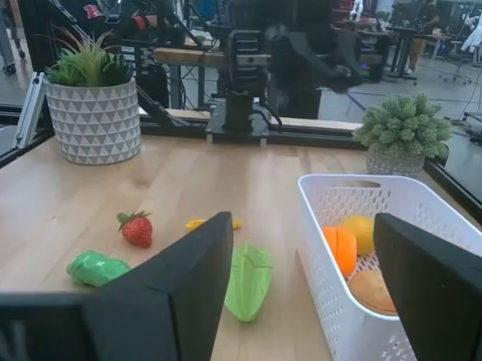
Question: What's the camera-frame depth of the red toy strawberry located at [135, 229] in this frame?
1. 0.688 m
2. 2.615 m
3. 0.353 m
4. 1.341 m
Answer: 3

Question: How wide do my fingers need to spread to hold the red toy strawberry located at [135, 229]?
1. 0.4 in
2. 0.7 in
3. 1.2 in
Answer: 3

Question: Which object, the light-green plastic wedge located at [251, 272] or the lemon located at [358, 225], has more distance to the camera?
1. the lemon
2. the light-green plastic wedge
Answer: 1

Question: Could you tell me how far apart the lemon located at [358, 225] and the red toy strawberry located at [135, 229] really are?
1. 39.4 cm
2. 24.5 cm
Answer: 2

